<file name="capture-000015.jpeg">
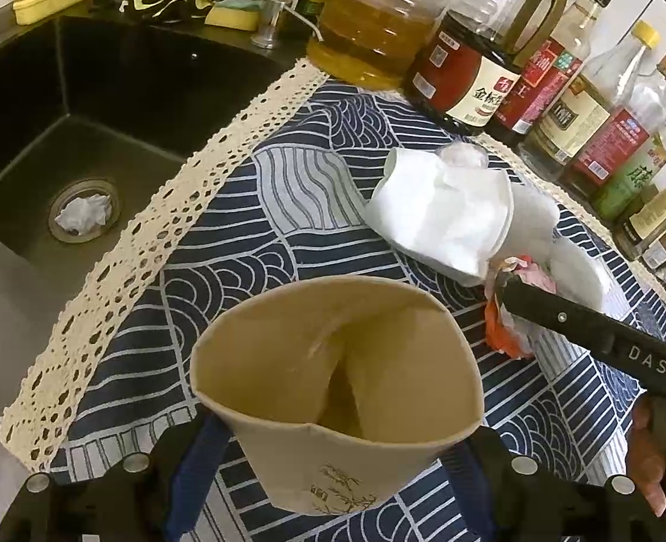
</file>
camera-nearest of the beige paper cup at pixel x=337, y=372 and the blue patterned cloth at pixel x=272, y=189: the beige paper cup
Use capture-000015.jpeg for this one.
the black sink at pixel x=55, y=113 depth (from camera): 424 mm
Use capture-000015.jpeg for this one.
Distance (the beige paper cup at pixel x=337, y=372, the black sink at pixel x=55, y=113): 619 mm
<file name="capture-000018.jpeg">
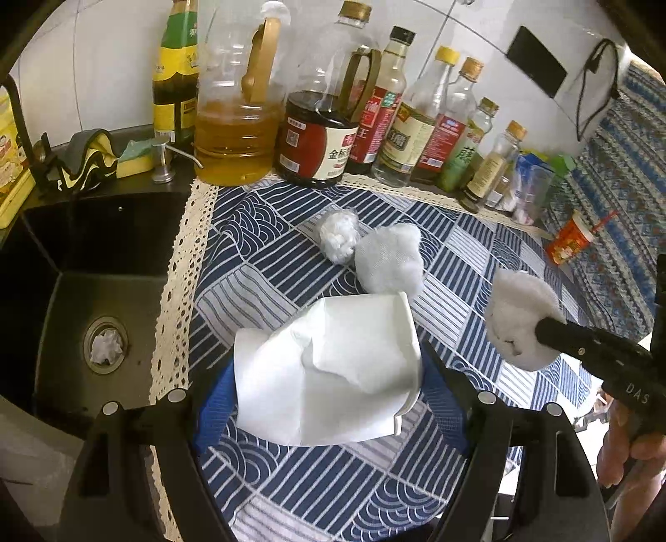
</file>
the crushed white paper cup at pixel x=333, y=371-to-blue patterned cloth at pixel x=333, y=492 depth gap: 45 mm
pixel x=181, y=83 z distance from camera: 209 mm
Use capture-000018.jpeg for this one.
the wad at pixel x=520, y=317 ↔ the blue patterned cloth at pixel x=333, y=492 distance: 192 mm
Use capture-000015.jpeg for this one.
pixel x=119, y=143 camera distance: 454 mm
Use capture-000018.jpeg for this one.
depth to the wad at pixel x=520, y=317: 146 mm
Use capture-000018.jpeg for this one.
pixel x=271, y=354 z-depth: 101 mm
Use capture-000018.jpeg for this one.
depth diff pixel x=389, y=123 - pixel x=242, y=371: 231 mm
